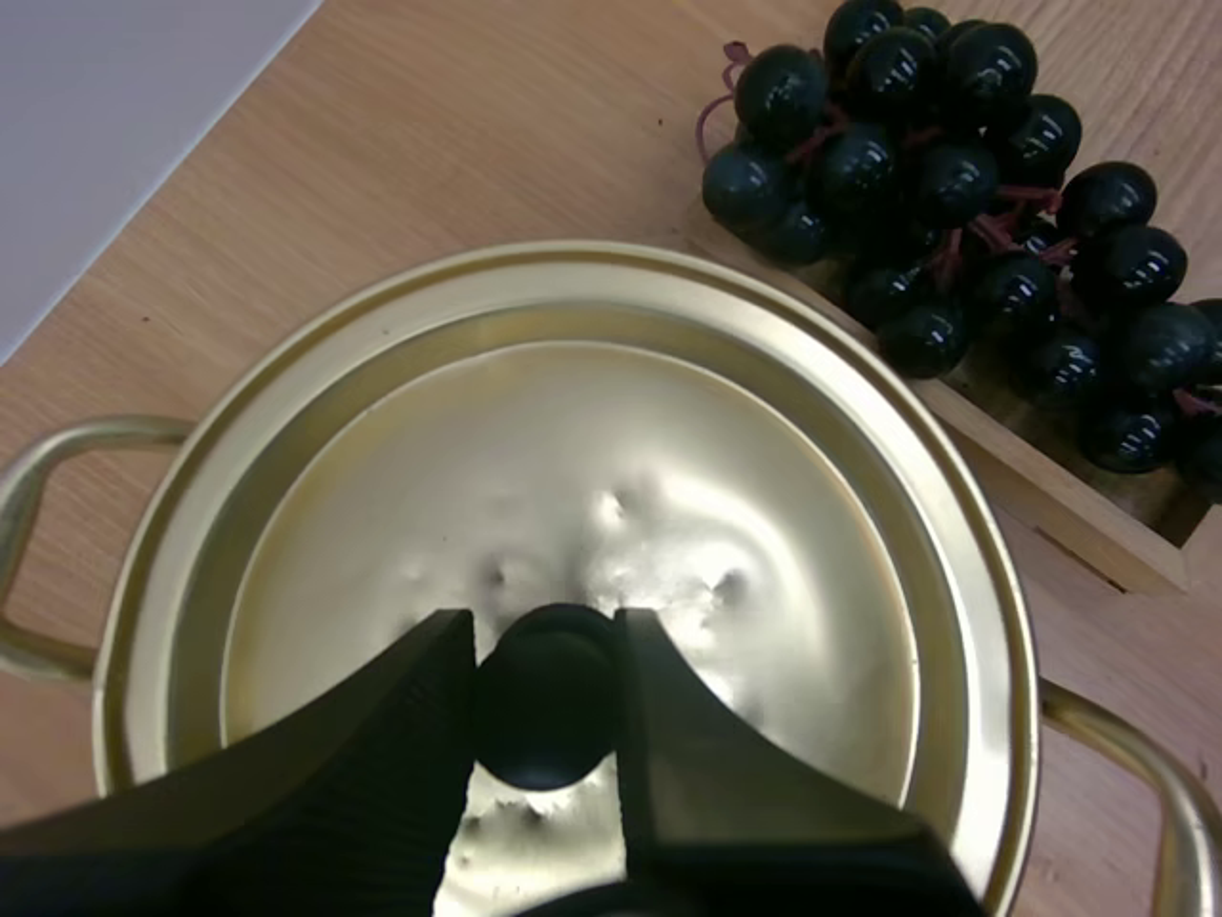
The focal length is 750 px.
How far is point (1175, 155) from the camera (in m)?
0.211
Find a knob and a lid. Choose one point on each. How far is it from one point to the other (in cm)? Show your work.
Knob: at (547, 700), depth ≈ 11.7 cm
Lid: at (667, 476), depth ≈ 14.2 cm
Difference across the image ≈ 4.0 cm
Depth difference = 14.2 - 11.7 = 2.5 cm
Distance = √(difference across the image² + depth difference²) = √(4.0² + 2.5²) = 4.7 cm
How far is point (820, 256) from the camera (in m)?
0.189
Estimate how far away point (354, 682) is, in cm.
9.6
